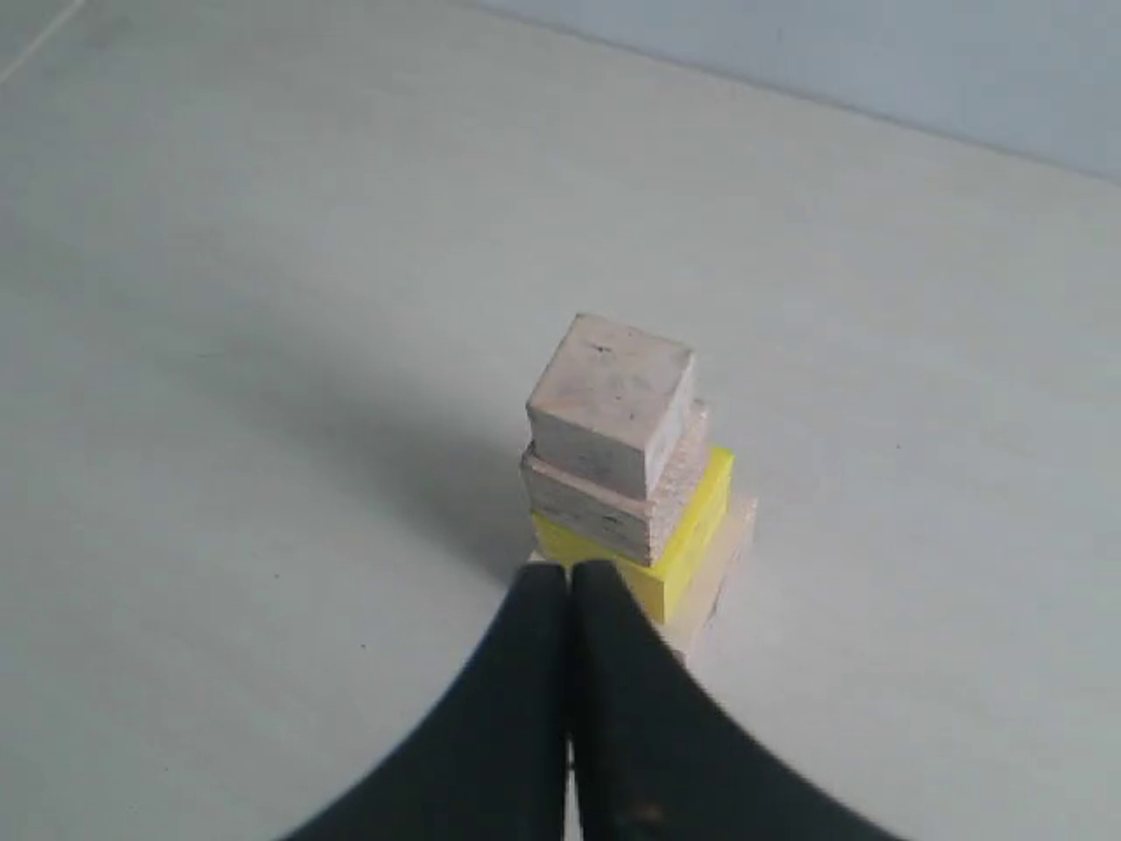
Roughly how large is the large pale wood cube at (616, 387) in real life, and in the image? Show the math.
Physical span ≈ 5.3 cm
Opposite edges: (581, 478), (639, 331)
Apparent span = √((639 - 581)² + (478 - 331)²) = 158 px
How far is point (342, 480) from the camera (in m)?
0.52
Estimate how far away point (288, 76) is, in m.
0.72
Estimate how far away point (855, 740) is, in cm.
41.2
